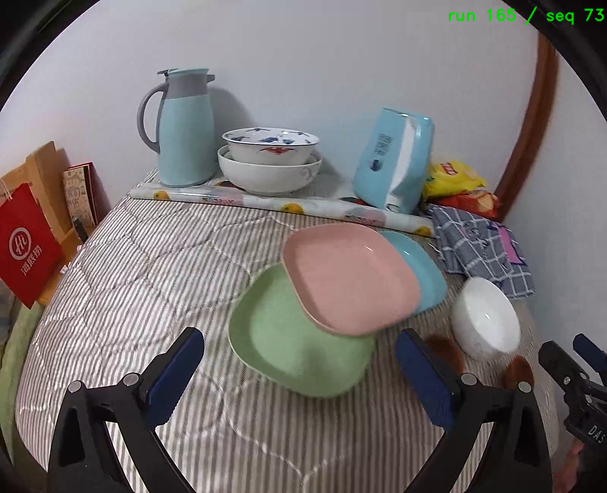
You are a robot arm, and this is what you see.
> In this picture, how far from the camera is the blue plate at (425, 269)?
32.3 cm
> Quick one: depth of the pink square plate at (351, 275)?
26.8 cm
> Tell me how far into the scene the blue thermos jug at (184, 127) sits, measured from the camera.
33.3 cm
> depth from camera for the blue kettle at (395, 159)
35.8 cm
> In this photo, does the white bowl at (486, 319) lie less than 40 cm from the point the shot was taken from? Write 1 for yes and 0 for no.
1
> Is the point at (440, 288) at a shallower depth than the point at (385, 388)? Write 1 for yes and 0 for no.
0
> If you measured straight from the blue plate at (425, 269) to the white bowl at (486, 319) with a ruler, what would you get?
13.0 cm
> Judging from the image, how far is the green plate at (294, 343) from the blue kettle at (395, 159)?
34.2 cm
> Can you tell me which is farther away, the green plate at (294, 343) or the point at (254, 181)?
the point at (254, 181)
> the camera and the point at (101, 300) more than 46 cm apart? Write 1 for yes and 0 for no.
0
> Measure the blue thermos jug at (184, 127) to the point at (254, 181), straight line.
18.0 cm
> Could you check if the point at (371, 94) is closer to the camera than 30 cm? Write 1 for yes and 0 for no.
0
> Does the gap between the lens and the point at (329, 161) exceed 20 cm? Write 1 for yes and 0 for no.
1
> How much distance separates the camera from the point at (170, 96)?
28.8 cm
